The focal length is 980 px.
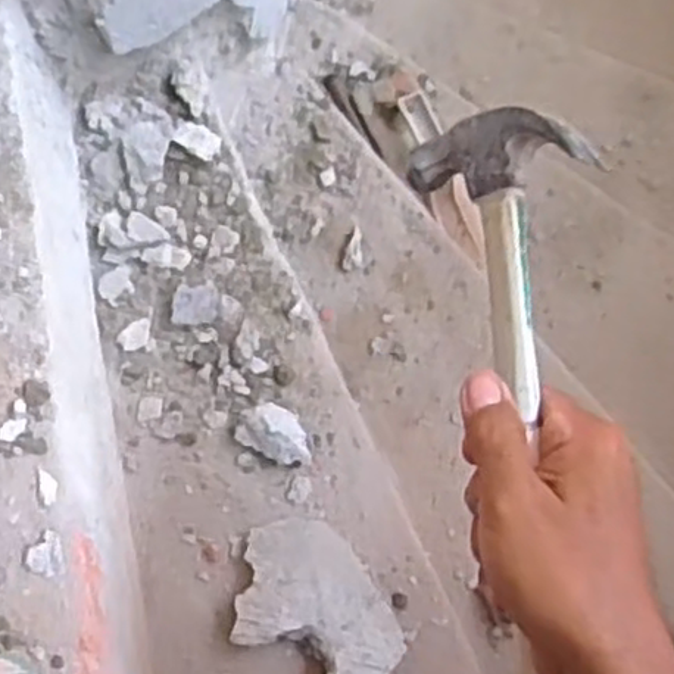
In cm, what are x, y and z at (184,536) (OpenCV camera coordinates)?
(-11.5, 15.1, 72.0)

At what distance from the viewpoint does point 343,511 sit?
2.381ft

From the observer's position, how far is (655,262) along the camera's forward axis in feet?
3.699

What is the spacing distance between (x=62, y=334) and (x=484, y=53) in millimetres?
905

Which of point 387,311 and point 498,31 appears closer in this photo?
point 387,311

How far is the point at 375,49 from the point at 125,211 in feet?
1.705

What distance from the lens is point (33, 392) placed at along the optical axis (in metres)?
0.548

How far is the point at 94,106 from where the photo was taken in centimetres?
75.9

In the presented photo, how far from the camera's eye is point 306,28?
1156 mm

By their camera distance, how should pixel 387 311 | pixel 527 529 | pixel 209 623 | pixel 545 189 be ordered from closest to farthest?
1. pixel 527 529
2. pixel 209 623
3. pixel 387 311
4. pixel 545 189

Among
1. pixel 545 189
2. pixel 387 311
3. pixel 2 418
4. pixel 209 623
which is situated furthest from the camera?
pixel 545 189

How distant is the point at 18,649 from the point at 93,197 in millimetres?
363

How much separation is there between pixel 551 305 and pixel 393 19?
18.70 inches

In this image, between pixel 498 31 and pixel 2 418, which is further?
pixel 498 31

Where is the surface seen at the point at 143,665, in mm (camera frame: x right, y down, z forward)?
(-138, 235, 671)

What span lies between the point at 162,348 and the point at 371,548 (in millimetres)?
219

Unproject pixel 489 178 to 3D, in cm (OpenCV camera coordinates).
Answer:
(6.8, -7.0, 45.9)

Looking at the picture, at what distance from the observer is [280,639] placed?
688 mm

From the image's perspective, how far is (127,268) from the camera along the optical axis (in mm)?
745

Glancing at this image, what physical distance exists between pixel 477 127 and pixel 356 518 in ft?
1.159

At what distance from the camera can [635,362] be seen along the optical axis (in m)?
1.105

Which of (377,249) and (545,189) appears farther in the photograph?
(545,189)

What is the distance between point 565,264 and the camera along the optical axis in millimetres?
1126
